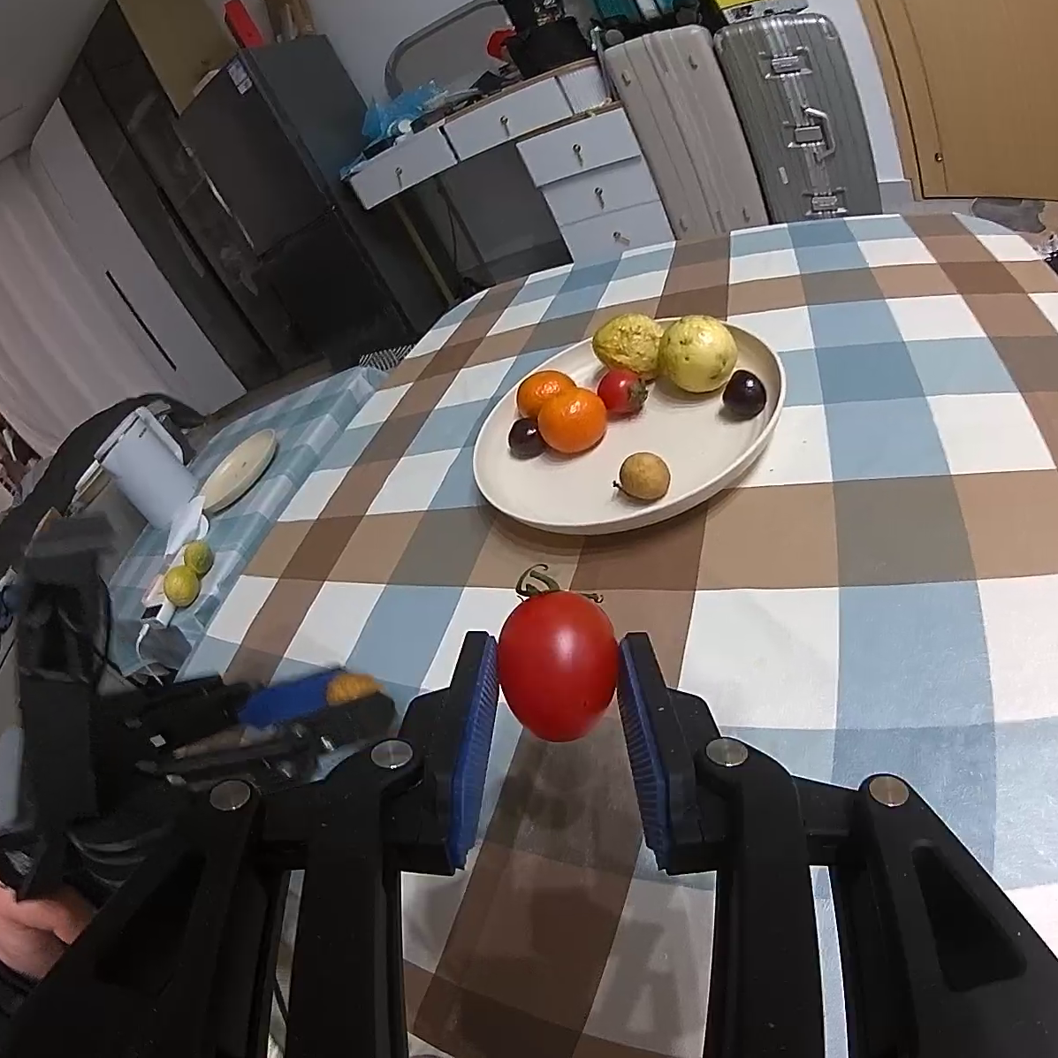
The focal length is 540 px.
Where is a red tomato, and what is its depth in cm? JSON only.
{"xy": [559, 676], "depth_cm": 11.4}
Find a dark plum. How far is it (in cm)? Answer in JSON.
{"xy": [526, 437], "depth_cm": 34.9}
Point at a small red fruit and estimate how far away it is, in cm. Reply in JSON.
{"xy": [623, 391], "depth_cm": 33.0}
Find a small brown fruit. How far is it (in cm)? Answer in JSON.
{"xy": [645, 475], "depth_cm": 27.4}
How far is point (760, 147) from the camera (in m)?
1.155
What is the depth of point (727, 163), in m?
1.228
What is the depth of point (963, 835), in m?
0.121
